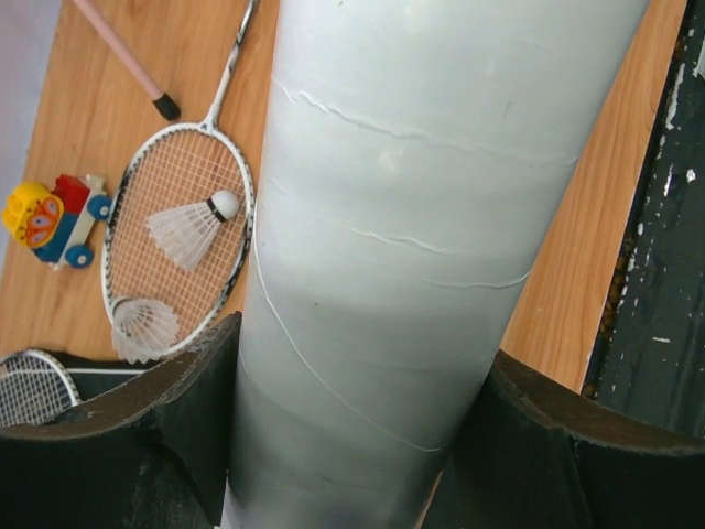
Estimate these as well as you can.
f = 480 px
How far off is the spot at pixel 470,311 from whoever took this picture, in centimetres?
8.1 centimeters

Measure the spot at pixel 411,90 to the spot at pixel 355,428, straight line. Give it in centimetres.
6.1 centimeters

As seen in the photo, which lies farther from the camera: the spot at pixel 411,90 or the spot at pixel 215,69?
The spot at pixel 215,69

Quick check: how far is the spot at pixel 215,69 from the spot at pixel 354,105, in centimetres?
47.8 centimeters

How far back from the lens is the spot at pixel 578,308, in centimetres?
31.9 centimeters

